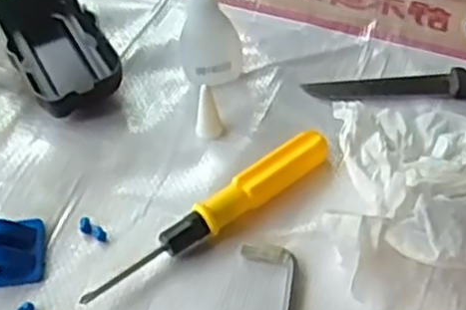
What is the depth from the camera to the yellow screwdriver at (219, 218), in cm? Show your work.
Edges: (81, 305), (326, 138)
Actual span across the line of sight ≈ 14.6 cm
Span in the image = √((326 - 81)² + (305 - 138)²) = 297 px
Focal length ≈ 770 px
Depth = focal length × actual span / span in the image = 770 × 14.6 / 297 = 37.9 cm
